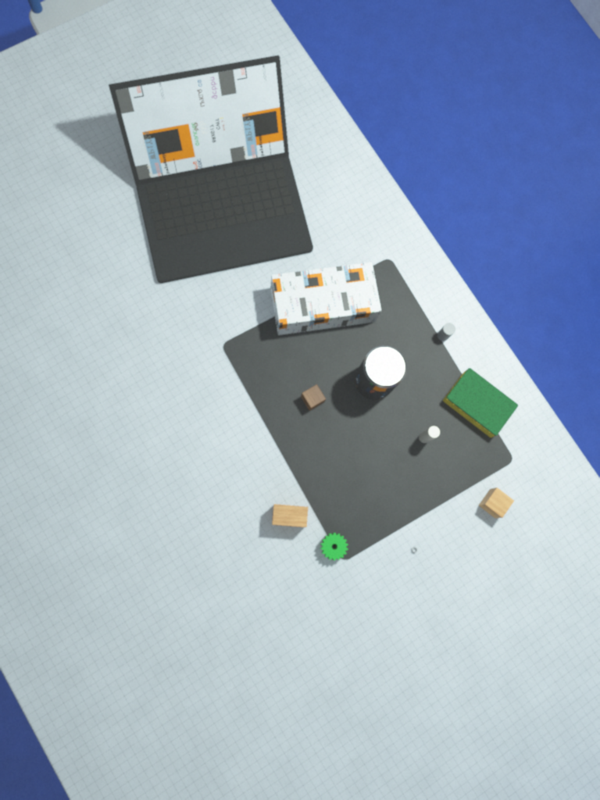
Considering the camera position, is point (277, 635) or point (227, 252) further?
point (227, 252)

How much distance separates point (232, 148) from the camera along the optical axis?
4.204 ft

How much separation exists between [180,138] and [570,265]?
147.1cm

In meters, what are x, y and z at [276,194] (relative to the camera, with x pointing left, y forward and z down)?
(0.046, 1.302, -0.393)

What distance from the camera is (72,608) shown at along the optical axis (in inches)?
44.93

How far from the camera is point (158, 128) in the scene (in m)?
1.223

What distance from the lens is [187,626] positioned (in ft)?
3.768

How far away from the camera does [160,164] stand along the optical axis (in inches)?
49.99

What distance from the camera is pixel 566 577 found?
121.0 centimetres

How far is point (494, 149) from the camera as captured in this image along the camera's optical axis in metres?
2.283

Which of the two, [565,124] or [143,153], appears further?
[565,124]

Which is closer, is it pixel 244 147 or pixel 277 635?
pixel 277 635

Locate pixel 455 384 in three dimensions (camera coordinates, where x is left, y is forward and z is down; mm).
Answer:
(-284, 1236, -28)

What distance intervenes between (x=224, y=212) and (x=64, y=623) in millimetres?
786

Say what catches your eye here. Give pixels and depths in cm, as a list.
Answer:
- sponge (480, 402): 123.0 cm
- block (290, 516): 115.3 cm

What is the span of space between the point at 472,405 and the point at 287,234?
0.471 m

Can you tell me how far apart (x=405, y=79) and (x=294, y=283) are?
1.456 meters

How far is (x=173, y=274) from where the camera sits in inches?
49.48
